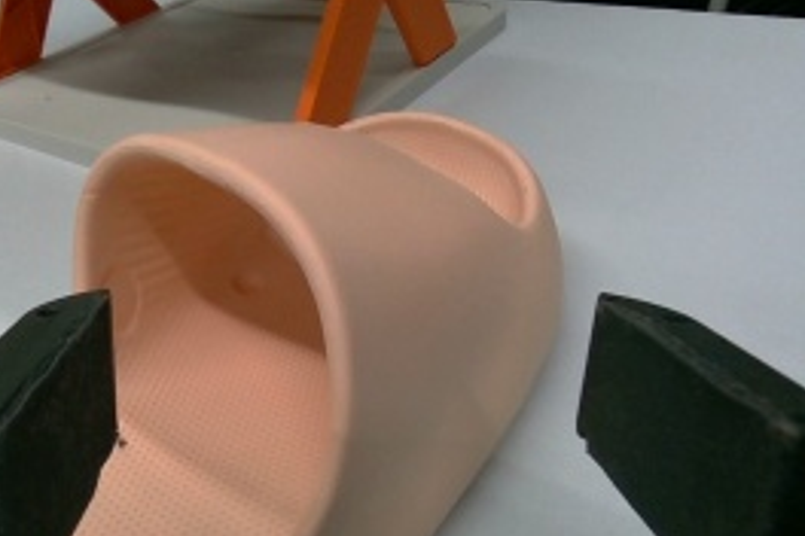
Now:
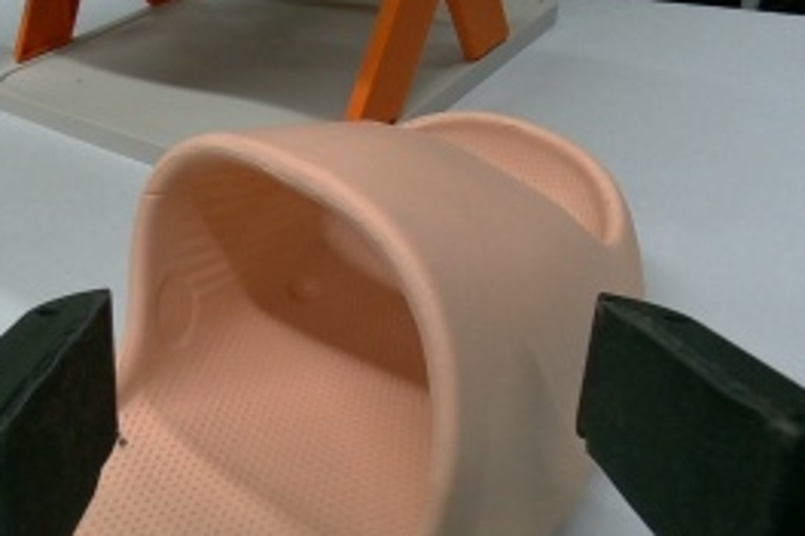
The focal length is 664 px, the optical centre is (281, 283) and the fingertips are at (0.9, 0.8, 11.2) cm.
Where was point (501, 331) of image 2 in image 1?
[404, 313]
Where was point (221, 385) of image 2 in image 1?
[166, 371]
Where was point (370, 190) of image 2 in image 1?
[280, 183]
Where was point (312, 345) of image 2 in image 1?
[254, 332]
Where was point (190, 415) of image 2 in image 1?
[138, 401]
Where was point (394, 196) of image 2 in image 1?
[303, 188]
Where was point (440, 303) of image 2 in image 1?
[337, 286]
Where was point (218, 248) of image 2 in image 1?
[159, 244]
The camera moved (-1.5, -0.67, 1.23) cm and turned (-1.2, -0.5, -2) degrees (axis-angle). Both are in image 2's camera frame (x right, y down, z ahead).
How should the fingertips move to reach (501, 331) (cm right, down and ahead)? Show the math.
Same point in image 1: (404, 313)
Lens distortion: small
Without the rotation = (404, 313) rotated by (1.2, 0.5, 2) degrees = (409, 303)
Disparity in x = 409 - 501 = -92 px
Pixels from centre = 409 - 281 = 128 px
Depth = (focal length * move right - pixels from centre * move ahead) / disparity = (664 * (-1.5) - 128 * 1.23) / (-92) = (-996 - 157.44) / (-92) = -1153.44 / (-92) = 12.5 cm
Right of the camera = (x - centre x) * depth / focal length = (501 - 281) * 12.5 / 664 = 4.1 cm
Down from the camera = (y - centre y) * depth / focal length = (331 - 283) * 12.5 / 664 = 0.9 cm
From the fingertips = (right, down, depth) - fingertips = (4.1, 0.9, 12.5) - (0.9, 0.8, 11.2) = (3.2, 0.1, 1.3) cm
Between the fingers? maybe
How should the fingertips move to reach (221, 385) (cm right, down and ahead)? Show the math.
Same point in image 1: (166, 371)
Lens distortion: small
Without the rotation = (166, 371) rotated by (1.2, 0.5, 2) degrees = (169, 353)
Disparity in x = 169 - 221 = -52 px
Pixels from centre = 169 - 281 = -112 px
Depth = (focal length * move right - pixels from centre * move ahead) / disparity = (664 * (-1.5) - (-112) * 1.23) / (-52) = (-996 - (-137.76)) / (-52) = -858.24 / (-52) = 16.5 cm
Right of the camera = (x - centre x) * depth / focal length = (221 - 281) * 16.5 / 664 = -1.5 cm
Down from the camera = (y - centre y) * depth / focal length = (385 - 283) * 16.5 / 664 = 2.5 cm
From the fingertips = (right, down, depth) - fingertips = (-1.5, 2.5, 16.5) - (0.9, 0.8, 11.2) = (-2.4, 1.7, 5.3) cm
Between the fingers? no
